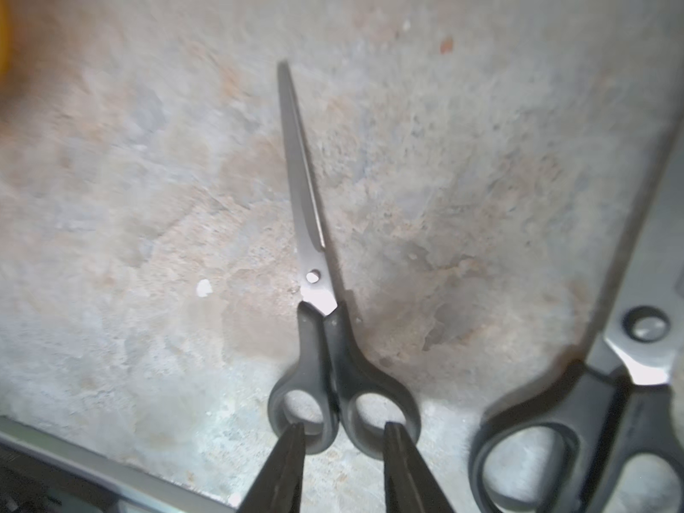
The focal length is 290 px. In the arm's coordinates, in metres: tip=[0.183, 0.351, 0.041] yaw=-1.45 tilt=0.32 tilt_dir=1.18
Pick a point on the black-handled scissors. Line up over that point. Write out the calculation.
Black-handled scissors: pixel (334, 372)
Where the gripper would land: (360, 392)
Offset right in the image ≈ -0.012 m
Offset up in the image ≈ 0.004 m
Image right, in the arm's axes = (cos(yaw), sin(yaw)) = (cos(-1.45), sin(-1.45)) = (0.121, -0.993)
Image up, in the arm's axes = (-sin(yaw), cos(yaw)) = (0.993, 0.121)
Move = offset right · image right + offset up · image up = -0.012 · (0.121, -0.993) + 0.004 · (0.993, 0.121) = (0.003, 0.012) m
Target = tip + move = (0.183, 0.351) + (0.003, 0.012) = (0.186, 0.363) m
Length of the move = √(0.003² + 0.012²) = 0.012 m
Lined up before moving (within 0.02 m)? 0.012 < 0.02, so yes
